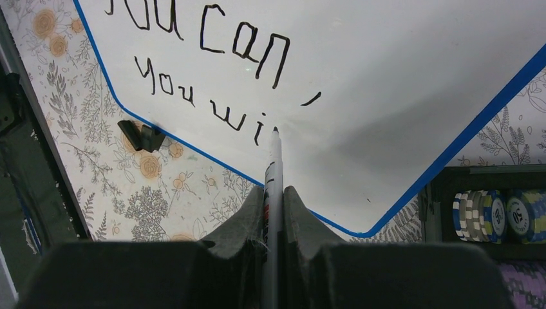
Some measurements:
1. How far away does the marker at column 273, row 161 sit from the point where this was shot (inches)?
The camera is 6.2 in from the marker at column 273, row 161.
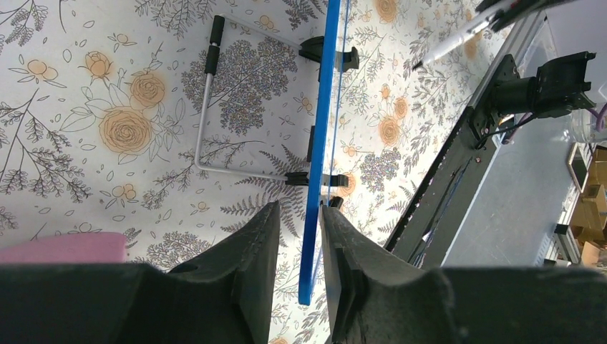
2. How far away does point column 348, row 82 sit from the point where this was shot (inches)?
The camera is 15.4 in from point column 348, row 82.
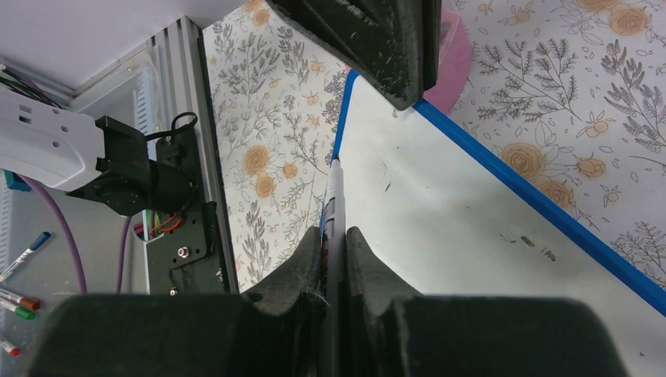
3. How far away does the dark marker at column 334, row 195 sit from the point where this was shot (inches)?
The camera is 6.2 in from the dark marker at column 334, row 195.
